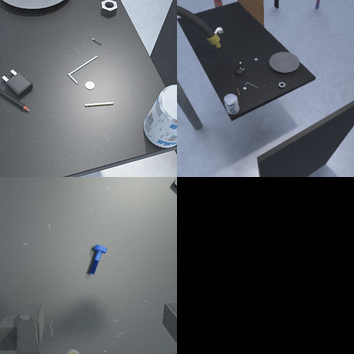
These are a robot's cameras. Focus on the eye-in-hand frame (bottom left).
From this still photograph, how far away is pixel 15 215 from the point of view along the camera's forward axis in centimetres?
18.9

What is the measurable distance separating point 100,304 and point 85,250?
0.045 meters

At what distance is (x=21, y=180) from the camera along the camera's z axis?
19.2 centimetres

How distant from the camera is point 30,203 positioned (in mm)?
193

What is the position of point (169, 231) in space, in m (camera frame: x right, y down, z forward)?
(0.068, -0.029, 0.223)

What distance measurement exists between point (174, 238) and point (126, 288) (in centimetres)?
6.1

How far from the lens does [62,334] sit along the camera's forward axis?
0.642ft

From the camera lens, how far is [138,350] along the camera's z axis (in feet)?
0.695

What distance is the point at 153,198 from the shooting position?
0.220 meters

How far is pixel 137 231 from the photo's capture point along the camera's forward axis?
0.706 ft

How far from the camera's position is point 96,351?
0.202 meters

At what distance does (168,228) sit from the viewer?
22.3 cm

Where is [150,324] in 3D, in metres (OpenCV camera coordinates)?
(0.051, 0.049, 0.215)

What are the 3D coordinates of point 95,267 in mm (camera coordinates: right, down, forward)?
(5, 2, 198)

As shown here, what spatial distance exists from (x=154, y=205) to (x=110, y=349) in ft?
0.411
